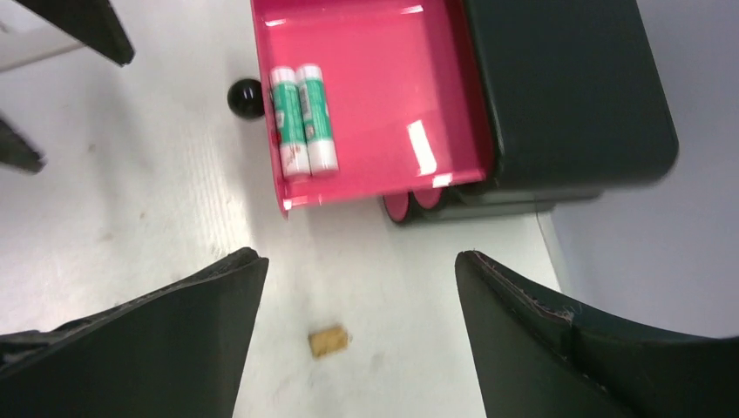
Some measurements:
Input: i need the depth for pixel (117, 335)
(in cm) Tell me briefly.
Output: Somewhere near 6.3 cm.
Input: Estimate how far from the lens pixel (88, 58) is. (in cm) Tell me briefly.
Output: About 33.5 cm from the camera.
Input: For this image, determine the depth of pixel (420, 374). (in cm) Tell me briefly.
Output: Somewhere near 38.2 cm.
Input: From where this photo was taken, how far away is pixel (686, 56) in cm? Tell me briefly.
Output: It's about 33.5 cm away.
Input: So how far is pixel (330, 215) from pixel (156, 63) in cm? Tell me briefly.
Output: roughly 22.0 cm
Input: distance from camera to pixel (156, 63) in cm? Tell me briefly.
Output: 35.6 cm or so.
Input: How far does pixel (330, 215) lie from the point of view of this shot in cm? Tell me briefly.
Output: The camera is 38.4 cm from pixel (330, 215).
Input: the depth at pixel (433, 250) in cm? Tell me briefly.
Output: The depth is 41.8 cm.
